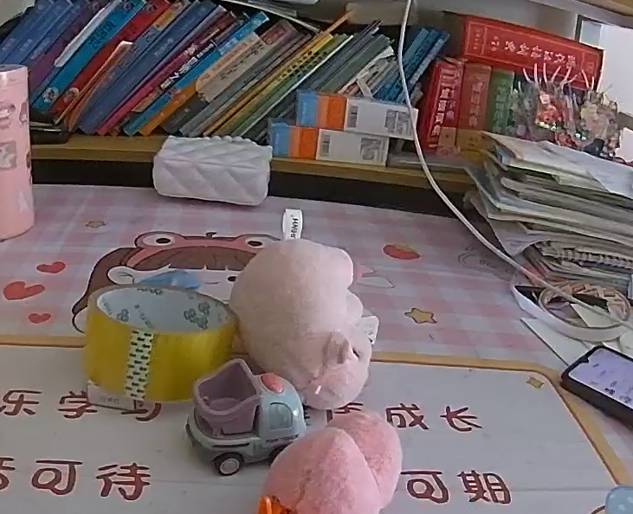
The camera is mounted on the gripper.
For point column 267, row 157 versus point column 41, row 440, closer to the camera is point column 41, row 440.
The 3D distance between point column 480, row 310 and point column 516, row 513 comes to ten inches.
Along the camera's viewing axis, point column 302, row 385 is fourteen inches out.
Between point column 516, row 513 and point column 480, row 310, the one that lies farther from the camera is point column 480, row 310.
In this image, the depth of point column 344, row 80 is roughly thirty-two inches.
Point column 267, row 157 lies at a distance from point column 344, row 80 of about seven inches.
